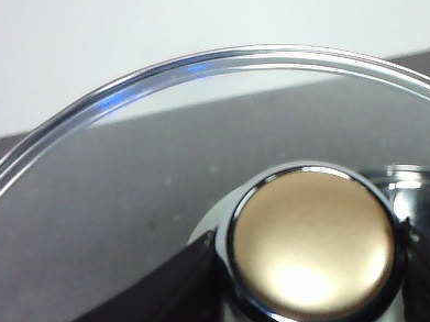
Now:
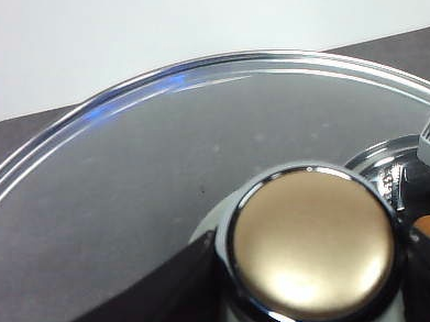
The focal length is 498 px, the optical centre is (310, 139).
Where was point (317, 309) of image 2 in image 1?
moved
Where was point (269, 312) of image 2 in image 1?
moved
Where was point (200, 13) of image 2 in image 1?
[155, 41]
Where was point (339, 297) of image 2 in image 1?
moved
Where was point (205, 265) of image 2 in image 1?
on the gripper
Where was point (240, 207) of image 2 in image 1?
moved
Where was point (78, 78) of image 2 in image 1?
[23, 105]
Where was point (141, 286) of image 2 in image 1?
on the gripper
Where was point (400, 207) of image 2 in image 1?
hidden
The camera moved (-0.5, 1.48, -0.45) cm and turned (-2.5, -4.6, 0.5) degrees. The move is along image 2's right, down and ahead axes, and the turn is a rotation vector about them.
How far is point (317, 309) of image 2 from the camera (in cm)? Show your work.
In image 1: it moved, so can't triangulate
Estimated depth ≈ 10.3 cm
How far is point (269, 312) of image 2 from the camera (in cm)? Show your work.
In image 1: it moved, so can't triangulate
Estimated depth ≈ 10.2 cm
